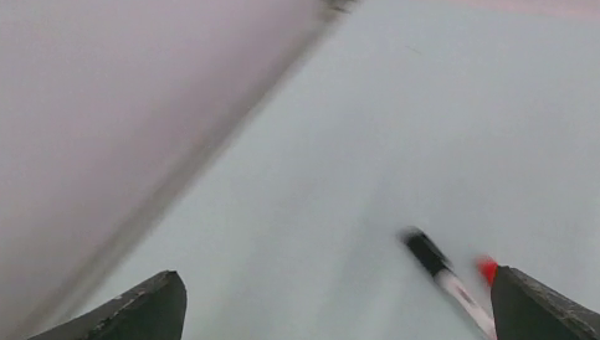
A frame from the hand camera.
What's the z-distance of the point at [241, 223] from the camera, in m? 0.370 meters
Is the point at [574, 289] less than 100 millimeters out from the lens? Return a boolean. false
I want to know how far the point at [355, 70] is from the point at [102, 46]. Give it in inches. 8.6 inches
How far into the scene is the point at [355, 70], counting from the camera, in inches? 19.8 inches
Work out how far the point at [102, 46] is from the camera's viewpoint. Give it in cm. 40.2 centimeters
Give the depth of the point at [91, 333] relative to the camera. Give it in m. 0.097 meters
